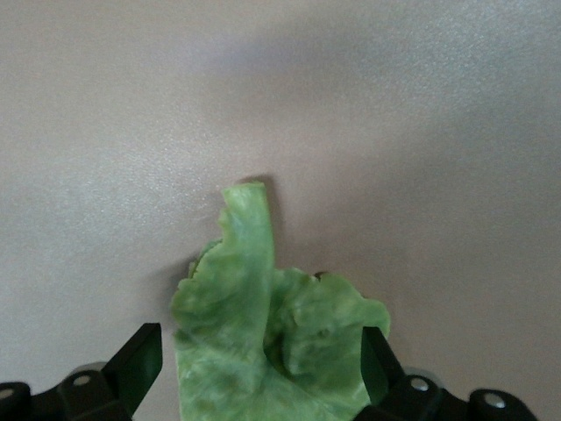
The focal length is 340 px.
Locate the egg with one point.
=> not in view
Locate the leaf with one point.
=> [268, 342]
